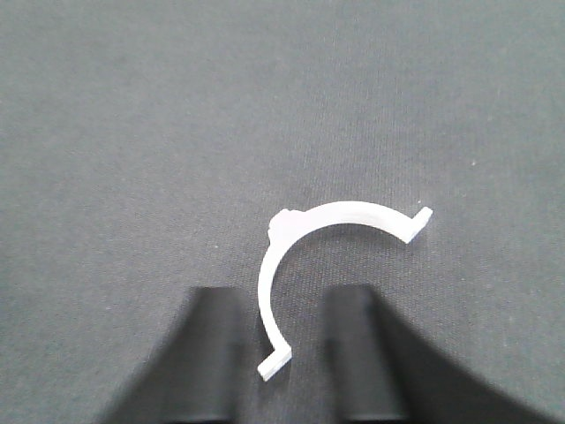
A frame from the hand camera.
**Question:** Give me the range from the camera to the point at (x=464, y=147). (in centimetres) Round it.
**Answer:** Approximately 34 centimetres.

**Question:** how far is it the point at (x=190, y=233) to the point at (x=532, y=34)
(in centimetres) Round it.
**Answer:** Approximately 34 centimetres.

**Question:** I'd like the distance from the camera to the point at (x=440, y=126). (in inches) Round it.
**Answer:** Approximately 14 inches.

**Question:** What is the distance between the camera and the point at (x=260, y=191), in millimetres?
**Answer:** Approximately 329 millimetres.

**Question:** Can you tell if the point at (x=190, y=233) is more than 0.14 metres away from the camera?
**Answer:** Yes.

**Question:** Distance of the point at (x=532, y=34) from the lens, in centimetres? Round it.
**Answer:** Approximately 39 centimetres.

